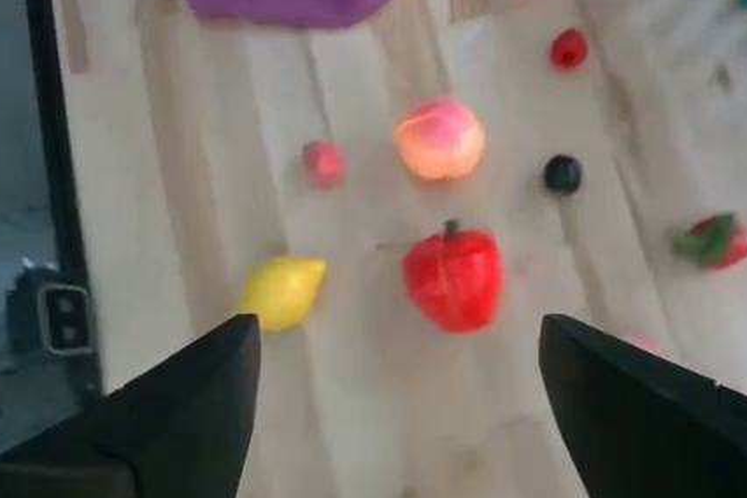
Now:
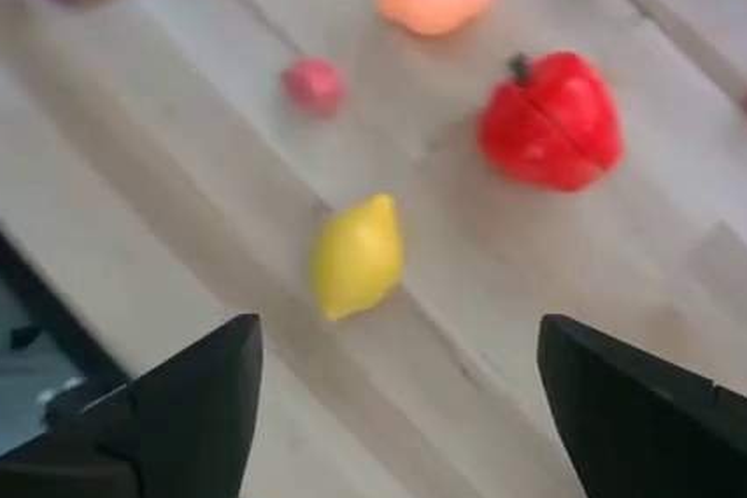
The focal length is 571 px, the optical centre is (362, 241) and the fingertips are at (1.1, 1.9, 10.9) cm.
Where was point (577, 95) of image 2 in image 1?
[476, 267]
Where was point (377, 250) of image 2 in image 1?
[295, 293]
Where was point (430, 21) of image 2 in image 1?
[417, 166]
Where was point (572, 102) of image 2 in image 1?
[471, 270]
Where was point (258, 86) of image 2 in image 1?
[290, 144]
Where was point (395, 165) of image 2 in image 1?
[348, 245]
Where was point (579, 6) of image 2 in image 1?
[528, 213]
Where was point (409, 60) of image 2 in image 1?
[396, 183]
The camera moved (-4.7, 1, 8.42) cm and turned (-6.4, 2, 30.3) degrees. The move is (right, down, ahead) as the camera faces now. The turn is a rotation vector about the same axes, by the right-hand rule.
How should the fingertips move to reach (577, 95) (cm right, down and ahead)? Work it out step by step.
Same point in image 1: (476, 267)
Lens distortion: small
Without the rotation = (476, 267) rotated by (6.4, -2, -30.3) degrees = (438, 150)
Parallax in x = 438 - 577 = -139 px
Pixels from centre = 438 - 362 = 76 px
Depth = (focal length · move right - pixels from centre · move ahead) / parallax = (571 · (-4.7) - 76 · 8.42) / (-139) = (-2683.7 - 639.92) / (-139) = -3323.62 / (-139) = 23.9 cm
Right of the camera = (x - centre x) · depth / focal length = (577 - 362) · 23.9 / 571 = 9.0 cm
Down from the camera = (y - centre y) · depth / focal length = (95 - 241) · 23.9 / 571 = -6.1 cm
Offset = (right, down, depth) - fingertips = (9.0, -6.1, 23.9) - (1.1, 1.9, 10.9) = (7.9, -8.0, 13.0) cm
Between the fingers? no
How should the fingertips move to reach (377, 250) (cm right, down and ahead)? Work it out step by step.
Same point in image 1: (295, 293)
Lens distortion: small
Without the rotation = (295, 293) rotated by (6.4, -2, -30.3) degrees = (295, 264)
Parallax in x = 295 - 377 = -82 px
Pixels from centre = 295 - 362 = -67 px
Depth = (focal length · move right - pixels from centre · move ahead) / parallax = (571 · (-4.7) - (-67) · 8.42) / (-82) = (-2683.7 - (-564.14)) / (-82) = -2119.56 / (-82) = 25.8 cm
Right of the camera = (x - centre x) · depth / focal length = (377 - 362) · 25.8 / 571 = 0.7 cm
Down from the camera = (y - centre y) · depth / focal length = (250 - 241) · 25.8 / 571 = 0.4 cm
Offset = (right, down, depth) - fingertips = (0.7, 0.4, 25.8) - (1.1, 1.9, 10.9) = (-0.4, -1.5, 14.9) cm
Between the fingers? no
